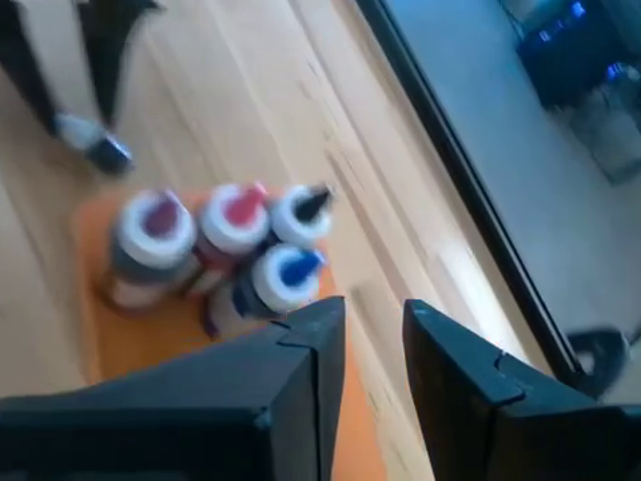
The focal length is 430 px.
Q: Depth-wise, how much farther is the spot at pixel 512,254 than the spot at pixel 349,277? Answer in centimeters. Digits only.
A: 8.6
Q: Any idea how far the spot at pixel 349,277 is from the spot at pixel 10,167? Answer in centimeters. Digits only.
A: 22.9
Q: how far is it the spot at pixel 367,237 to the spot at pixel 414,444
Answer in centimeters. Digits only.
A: 16.4
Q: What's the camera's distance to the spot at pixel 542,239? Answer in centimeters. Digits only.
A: 201.1
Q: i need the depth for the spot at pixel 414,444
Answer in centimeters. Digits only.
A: 31.7
